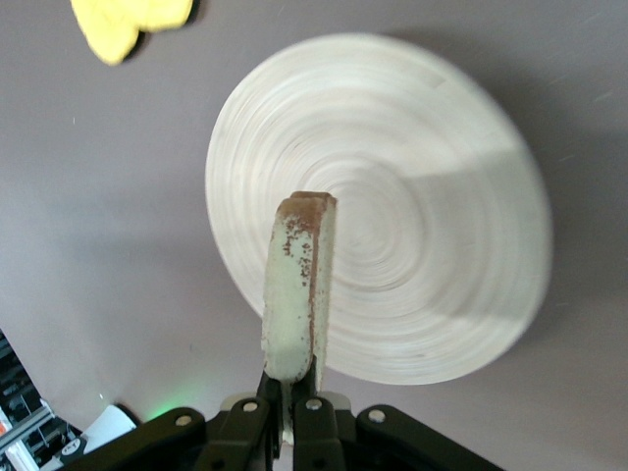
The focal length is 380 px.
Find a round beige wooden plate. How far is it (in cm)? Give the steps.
Pixel: (363, 118)
Endpoints: (231, 96), (530, 320)
Span in pixels = sqrt((530 - 231)**2 + (320 - 96)**2) = 374 px
Actual span ~ 29.1 cm
Depth = focal length * actual span / span in pixels = 380 * 29.1 / 374 = 29.6 cm
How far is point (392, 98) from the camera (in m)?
0.261
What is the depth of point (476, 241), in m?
0.272
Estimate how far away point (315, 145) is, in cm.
32.3
